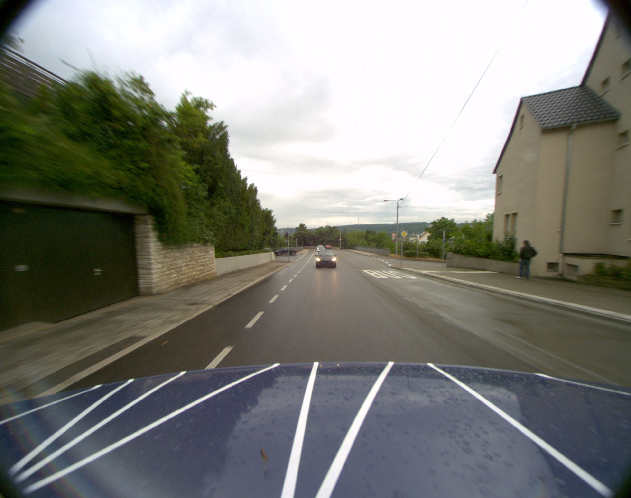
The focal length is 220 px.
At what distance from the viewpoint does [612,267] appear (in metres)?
8.64

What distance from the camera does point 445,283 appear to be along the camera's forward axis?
10.4 m

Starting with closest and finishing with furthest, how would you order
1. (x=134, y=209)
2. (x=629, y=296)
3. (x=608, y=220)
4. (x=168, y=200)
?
(x=134, y=209), (x=168, y=200), (x=629, y=296), (x=608, y=220)

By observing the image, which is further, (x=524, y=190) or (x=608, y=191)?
(x=524, y=190)

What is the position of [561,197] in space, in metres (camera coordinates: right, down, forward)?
(11.30, -2.49, 10.23)

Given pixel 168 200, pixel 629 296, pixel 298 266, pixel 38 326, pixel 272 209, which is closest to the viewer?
pixel 38 326

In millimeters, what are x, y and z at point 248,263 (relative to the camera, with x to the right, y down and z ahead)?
(-5205, 931, 16803)

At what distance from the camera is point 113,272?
6.28 m

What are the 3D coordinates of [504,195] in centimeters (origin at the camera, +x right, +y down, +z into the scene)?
(1260, -378, 1488)

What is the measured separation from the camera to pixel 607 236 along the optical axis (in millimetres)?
9591

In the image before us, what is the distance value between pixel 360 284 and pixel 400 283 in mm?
2149

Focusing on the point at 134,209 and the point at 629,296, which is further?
the point at 629,296

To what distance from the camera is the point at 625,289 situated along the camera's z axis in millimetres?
7734

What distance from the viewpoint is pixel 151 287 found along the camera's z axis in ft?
23.3

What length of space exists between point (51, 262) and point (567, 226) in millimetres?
18242

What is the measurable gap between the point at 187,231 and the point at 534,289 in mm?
13516

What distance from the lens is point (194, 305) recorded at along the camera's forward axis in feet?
21.7

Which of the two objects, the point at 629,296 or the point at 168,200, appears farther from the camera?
the point at 629,296

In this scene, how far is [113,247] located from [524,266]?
1595 cm

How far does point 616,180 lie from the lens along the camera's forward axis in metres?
9.24

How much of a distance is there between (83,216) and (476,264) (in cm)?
1923

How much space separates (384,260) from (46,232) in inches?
1105

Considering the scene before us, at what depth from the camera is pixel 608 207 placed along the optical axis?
9.58 metres
